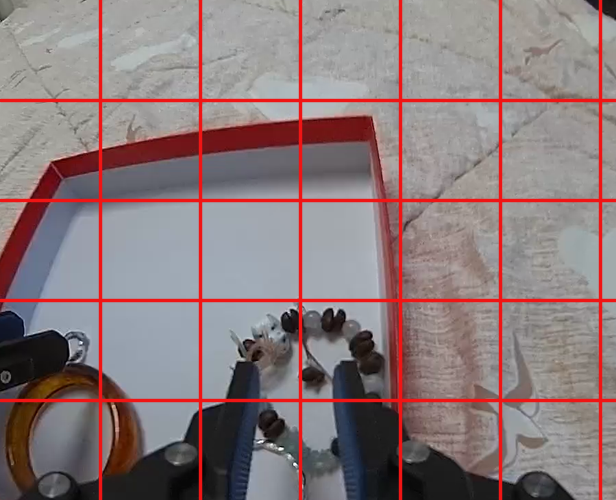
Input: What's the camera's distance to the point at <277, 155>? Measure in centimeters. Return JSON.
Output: {"answer_cm": 23.0}
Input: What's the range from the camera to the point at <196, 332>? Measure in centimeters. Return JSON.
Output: {"answer_cm": 19.0}
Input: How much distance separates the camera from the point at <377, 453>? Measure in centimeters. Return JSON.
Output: {"answer_cm": 8.1}
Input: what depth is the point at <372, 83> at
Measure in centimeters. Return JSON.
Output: {"answer_cm": 29.9}
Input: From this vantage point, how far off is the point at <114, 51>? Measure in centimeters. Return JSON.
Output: {"answer_cm": 48.8}
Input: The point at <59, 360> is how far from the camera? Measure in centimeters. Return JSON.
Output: {"answer_cm": 15.6}
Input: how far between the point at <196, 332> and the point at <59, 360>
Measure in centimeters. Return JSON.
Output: {"answer_cm": 6.6}
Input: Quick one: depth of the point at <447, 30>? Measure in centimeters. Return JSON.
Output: {"answer_cm": 36.0}
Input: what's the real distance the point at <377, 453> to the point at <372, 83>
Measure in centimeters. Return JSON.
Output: {"answer_cm": 27.9}
